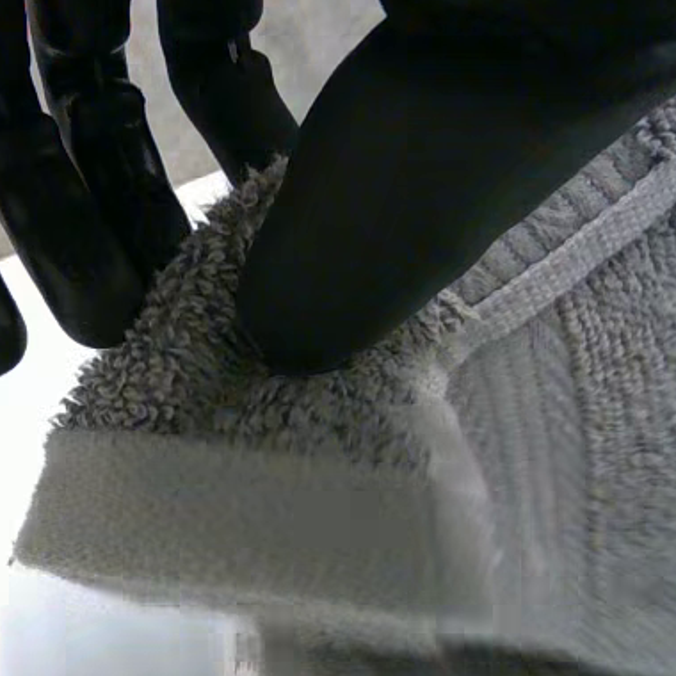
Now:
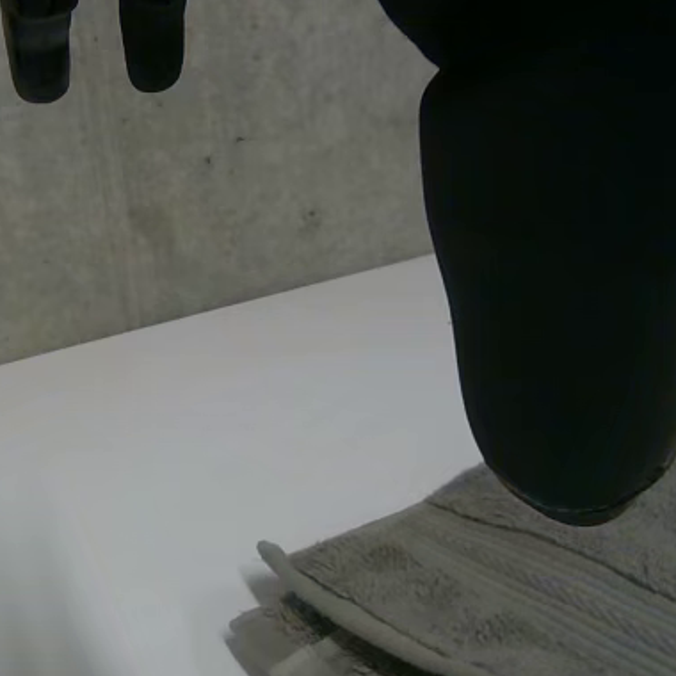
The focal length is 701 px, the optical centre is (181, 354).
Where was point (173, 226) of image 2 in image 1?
[305, 39]
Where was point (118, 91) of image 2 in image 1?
out of view
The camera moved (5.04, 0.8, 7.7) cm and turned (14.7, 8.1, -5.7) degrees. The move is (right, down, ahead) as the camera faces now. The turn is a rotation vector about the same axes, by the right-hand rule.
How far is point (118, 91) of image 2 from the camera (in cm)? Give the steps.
Same point in image 1: out of view, so can't triangulate
Estimated depth ≈ 63.7 cm
